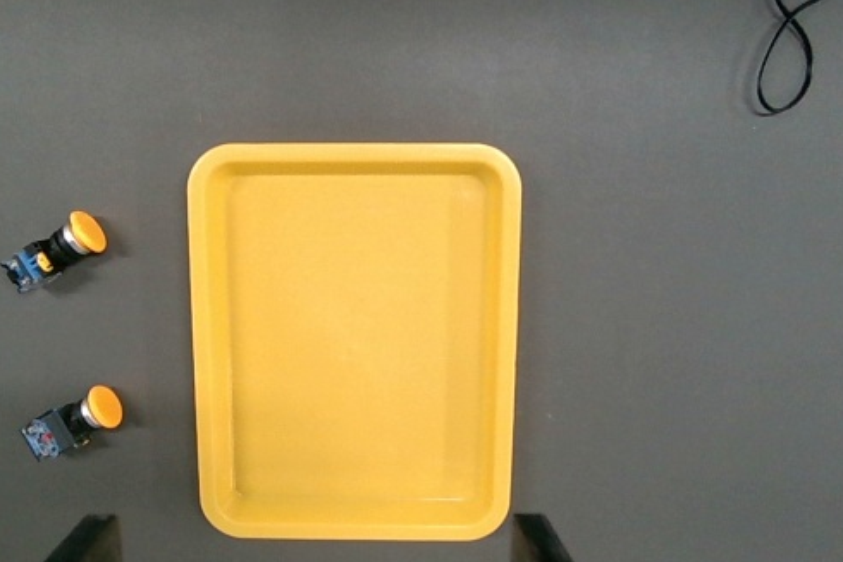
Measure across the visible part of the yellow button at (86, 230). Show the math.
Real size ≈ 3.8 cm
Edges: (70, 214), (104, 248)
Apparent size = √((104 - 70)² + (248 - 214)²) = 48 px
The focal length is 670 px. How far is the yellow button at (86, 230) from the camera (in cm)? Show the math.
Depth = focal length × real size / apparent size = 670 × 3.8 / 48 = 53.0 cm
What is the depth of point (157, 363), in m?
0.59
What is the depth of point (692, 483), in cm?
58.8
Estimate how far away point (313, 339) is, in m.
0.58
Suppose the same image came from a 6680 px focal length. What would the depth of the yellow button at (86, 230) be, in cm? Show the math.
Depth = focal length × real size / apparent size = 6680 × 3.8 / 48 = 528.8 cm
